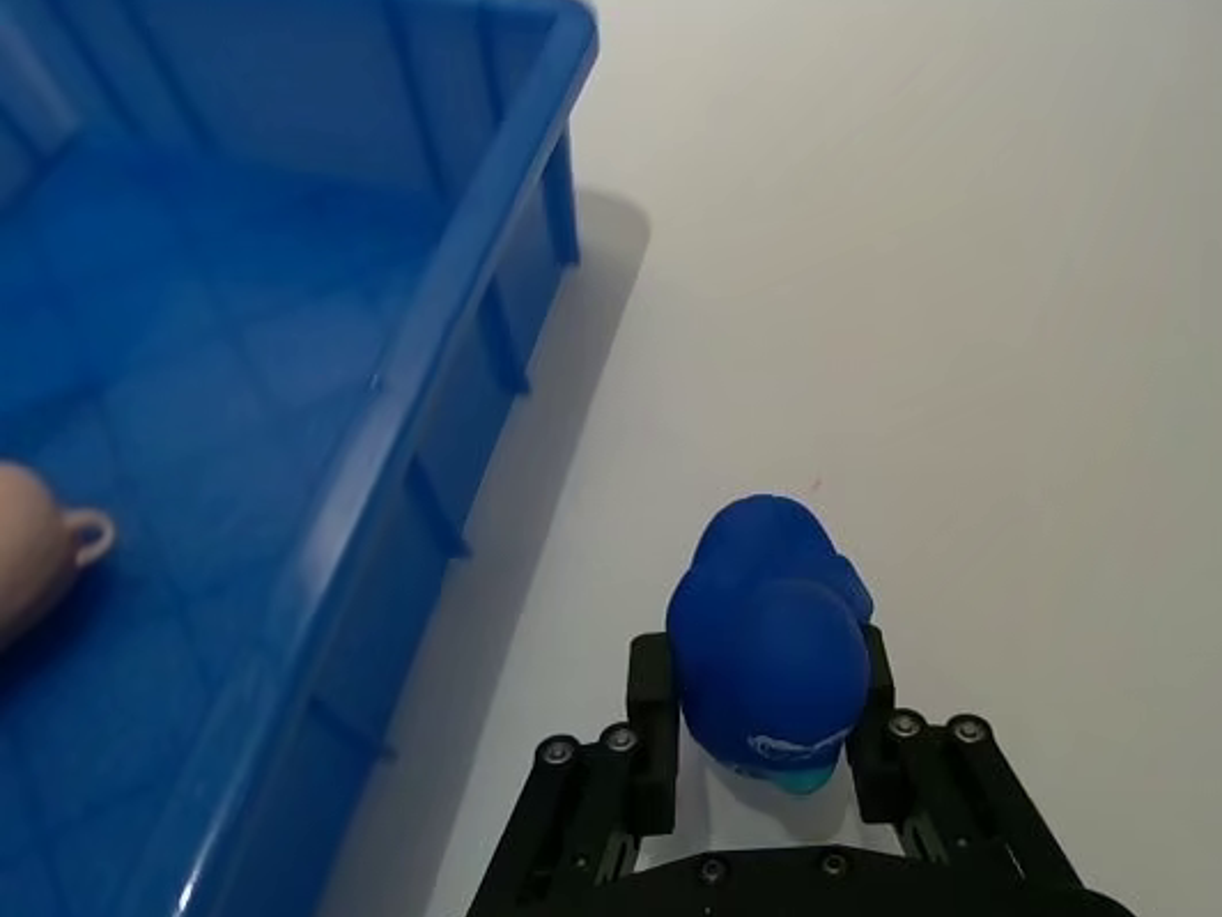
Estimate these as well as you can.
<question>Ignore everything else; how wide is the blue toy at pixel [770, 640]?</question>
<answer>3.7 centimeters.</answer>
